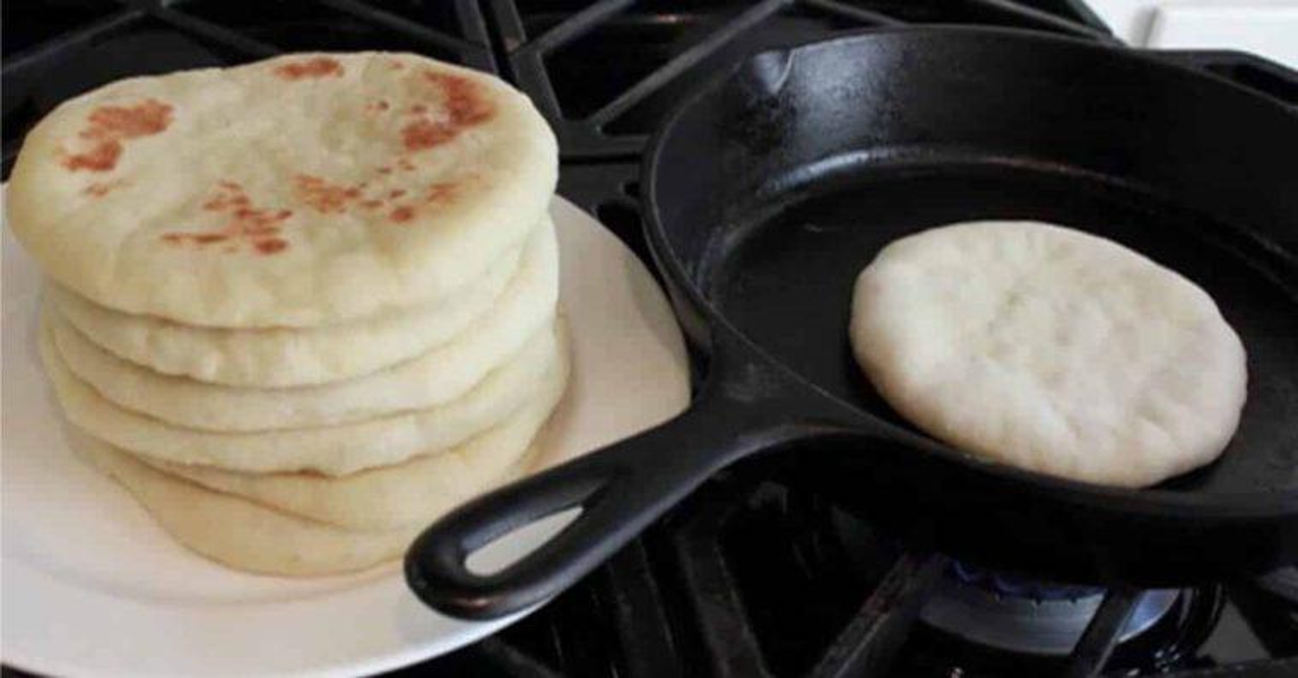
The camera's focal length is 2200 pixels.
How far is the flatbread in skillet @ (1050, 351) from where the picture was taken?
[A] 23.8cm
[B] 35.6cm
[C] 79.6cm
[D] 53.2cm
C

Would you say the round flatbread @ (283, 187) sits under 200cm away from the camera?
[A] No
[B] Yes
B

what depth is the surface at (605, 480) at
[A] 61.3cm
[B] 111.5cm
A

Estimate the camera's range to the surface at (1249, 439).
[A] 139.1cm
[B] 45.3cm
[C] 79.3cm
C

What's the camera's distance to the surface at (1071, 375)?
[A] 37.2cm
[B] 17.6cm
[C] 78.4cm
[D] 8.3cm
C

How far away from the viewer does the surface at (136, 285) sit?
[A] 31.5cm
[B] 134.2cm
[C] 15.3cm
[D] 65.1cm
D

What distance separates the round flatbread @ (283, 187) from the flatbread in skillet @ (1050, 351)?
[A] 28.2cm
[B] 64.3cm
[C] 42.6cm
A

